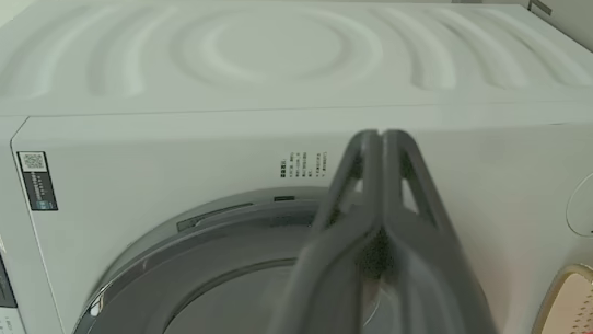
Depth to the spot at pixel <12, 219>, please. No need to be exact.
I'd estimate 56 centimeters.
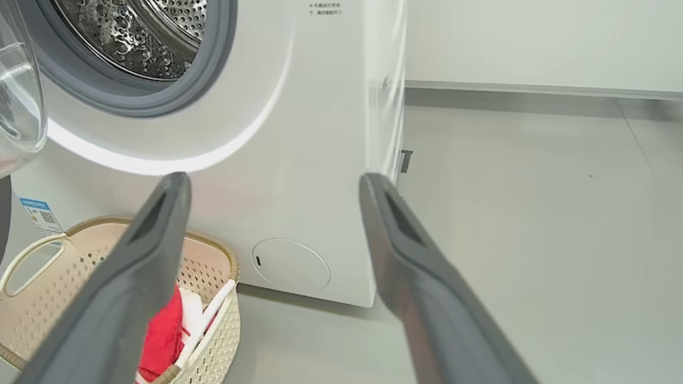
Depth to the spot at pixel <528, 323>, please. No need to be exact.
I'd estimate 65 centimeters.
